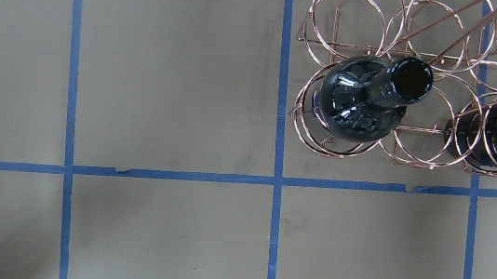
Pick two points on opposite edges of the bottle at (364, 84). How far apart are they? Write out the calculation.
True span ≈ 6.4 cm
Edge pixels: (342, 63), (400, 118)
Span in the image = √((400 − 342)² + (118 − 63)²) = 80 px
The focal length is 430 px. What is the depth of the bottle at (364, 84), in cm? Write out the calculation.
Depth = focal length × true span ÷ span in the image = 430 × 6.4 ÷ 80 = 34.4 cm
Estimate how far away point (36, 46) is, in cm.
49.4
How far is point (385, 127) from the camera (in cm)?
34.9
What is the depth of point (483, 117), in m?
0.422
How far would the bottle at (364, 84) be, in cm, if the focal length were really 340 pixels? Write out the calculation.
Depth = focal length × true span ÷ span in the image = 340 × 6.4 ÷ 80 = 27.2 cm
